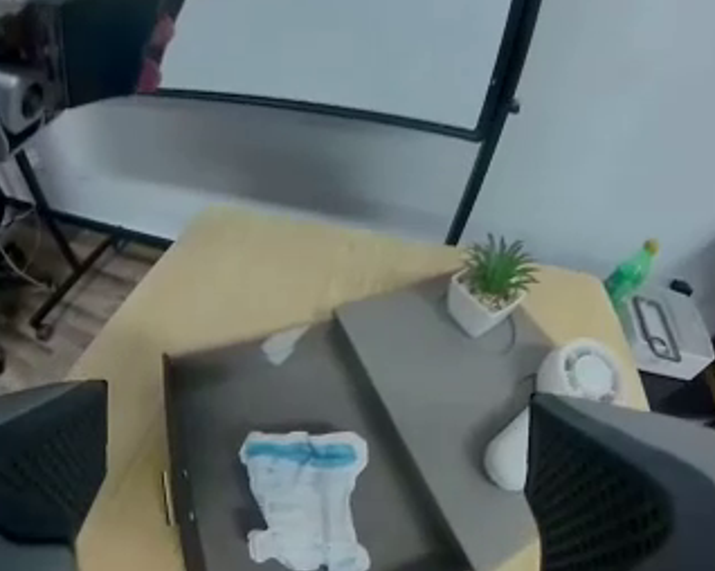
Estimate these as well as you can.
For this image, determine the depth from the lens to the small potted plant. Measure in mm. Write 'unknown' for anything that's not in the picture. 283
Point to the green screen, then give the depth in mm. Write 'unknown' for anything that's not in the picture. unknown
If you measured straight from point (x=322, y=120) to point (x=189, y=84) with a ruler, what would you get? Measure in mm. 383
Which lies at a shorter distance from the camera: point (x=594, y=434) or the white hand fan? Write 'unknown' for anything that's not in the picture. point (x=594, y=434)
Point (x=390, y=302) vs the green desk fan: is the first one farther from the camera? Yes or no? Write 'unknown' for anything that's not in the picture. unknown
